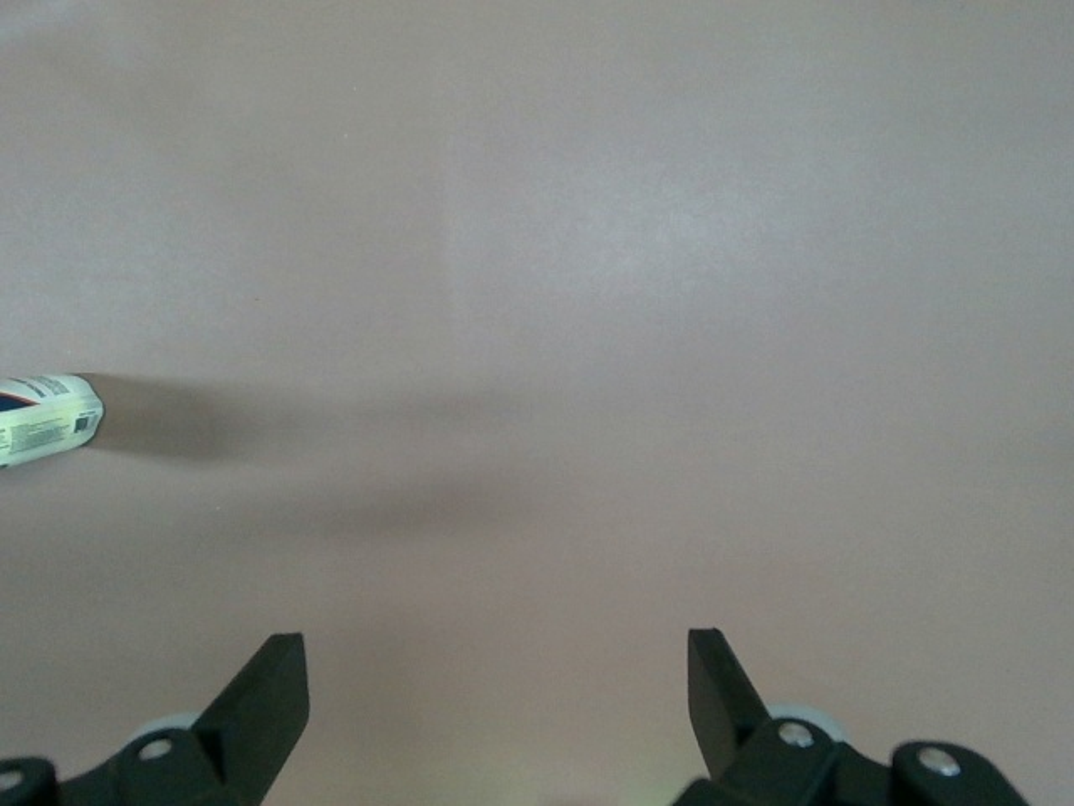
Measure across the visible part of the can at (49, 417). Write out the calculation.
Real size ≈ 7.0 cm
Opposite edges: (43, 375), (55, 454)
Size in the image = √((55 - 43)² + (454 - 375)²) = 80 px
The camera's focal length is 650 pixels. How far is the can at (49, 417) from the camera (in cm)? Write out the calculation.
Depth = focal length · real size / size in the image = 650 · 7.0 / 80 = 56.9 cm
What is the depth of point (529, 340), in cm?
60.7
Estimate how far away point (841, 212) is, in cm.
58.8
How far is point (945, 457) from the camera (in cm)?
62.3
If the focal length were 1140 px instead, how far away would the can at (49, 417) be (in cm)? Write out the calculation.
Depth = focal length · real size / size in the image = 1140 · 7.0 / 80 = 99.8 cm
